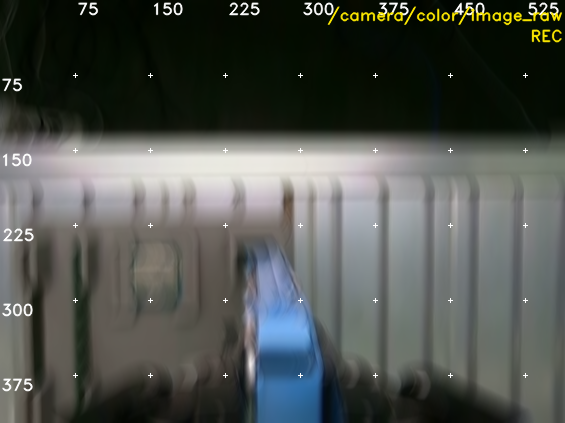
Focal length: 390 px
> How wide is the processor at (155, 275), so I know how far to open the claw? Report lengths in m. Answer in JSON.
{"result_m": 0.035}
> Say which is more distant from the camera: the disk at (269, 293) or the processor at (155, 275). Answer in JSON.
{"result": "processor"}
